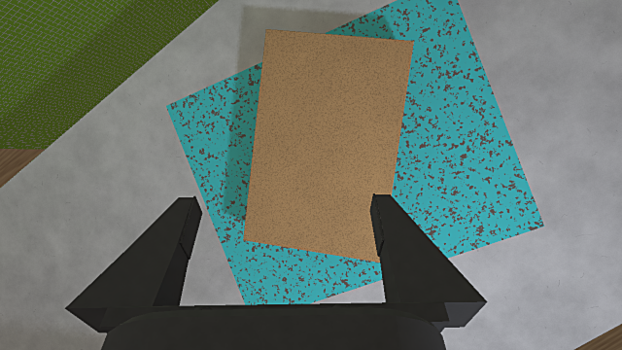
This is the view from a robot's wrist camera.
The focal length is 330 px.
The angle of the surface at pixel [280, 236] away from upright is 90 deg.
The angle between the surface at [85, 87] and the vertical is 0 deg.
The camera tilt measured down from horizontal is 82 deg.
